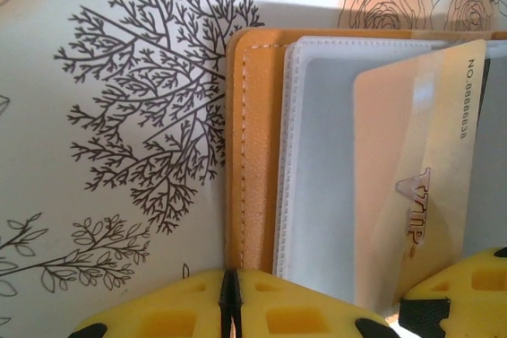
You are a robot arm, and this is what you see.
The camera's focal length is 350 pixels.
1. How far away does the beige card seen at (416,105) sit from the point where this was shot?
9.6 cm
2. Which way, up or down in the wrist camera picture, should the jaws move so they point straight at the beige card seen at (416,105)?
up
3. Is the beige card seen at (416,105) sitting left or right of the fingertips?
right
